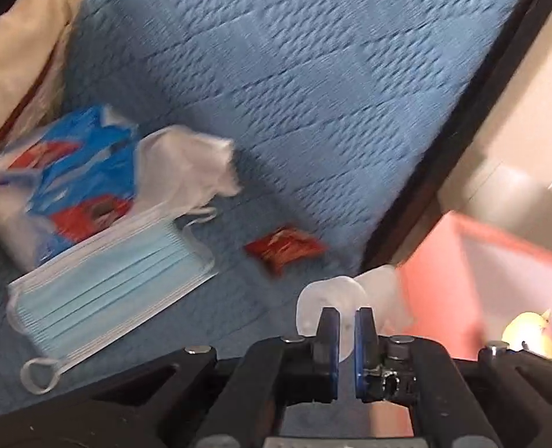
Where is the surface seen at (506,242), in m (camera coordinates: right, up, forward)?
(0.243, -0.020, 0.415)

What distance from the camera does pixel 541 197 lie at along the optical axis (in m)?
0.805

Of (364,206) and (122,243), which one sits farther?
(364,206)

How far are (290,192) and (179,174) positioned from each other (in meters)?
0.113

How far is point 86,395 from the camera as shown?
74 mm

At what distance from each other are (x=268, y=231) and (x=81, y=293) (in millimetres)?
202

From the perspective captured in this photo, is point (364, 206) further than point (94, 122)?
Yes

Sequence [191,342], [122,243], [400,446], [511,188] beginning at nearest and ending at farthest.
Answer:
1. [400,446]
2. [191,342]
3. [122,243]
4. [511,188]

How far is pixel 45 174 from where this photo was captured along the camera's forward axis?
308 millimetres

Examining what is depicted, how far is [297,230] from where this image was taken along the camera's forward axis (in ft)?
1.489

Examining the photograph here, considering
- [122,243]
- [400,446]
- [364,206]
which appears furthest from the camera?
[364,206]

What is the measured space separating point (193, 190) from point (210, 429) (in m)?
0.354

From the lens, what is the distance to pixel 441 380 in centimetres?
7.9

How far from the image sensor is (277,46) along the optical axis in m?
0.344

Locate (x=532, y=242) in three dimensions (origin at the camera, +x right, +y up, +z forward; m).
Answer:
(0.530, -0.042, 0.790)

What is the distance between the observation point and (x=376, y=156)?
0.395m

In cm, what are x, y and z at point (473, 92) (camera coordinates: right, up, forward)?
(17.3, 11.8, 34.5)

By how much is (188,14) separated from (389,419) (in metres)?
0.389

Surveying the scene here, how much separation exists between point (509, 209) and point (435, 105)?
2.273 feet

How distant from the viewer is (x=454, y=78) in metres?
0.335

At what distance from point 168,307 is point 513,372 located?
311 mm

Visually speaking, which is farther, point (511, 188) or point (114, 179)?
point (511, 188)

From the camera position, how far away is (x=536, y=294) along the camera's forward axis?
466 millimetres
